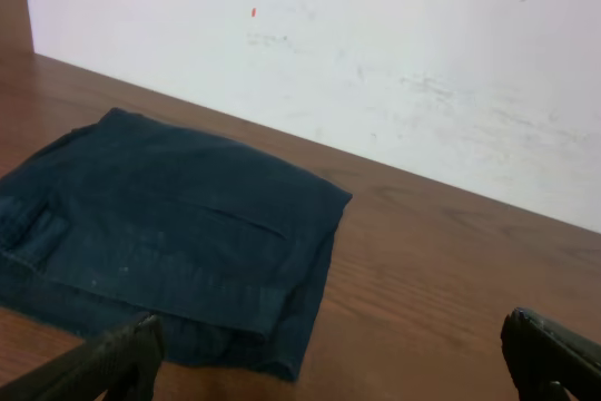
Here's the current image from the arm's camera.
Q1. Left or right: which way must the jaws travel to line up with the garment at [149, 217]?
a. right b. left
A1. b.

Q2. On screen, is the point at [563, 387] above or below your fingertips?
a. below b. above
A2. a.

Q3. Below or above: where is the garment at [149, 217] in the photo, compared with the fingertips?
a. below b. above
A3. b.

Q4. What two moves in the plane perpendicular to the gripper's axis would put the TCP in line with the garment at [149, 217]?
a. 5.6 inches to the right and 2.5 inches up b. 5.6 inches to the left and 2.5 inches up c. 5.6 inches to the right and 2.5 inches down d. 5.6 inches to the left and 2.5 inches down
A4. d.

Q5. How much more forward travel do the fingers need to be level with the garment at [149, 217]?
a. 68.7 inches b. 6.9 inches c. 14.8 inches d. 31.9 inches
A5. b.

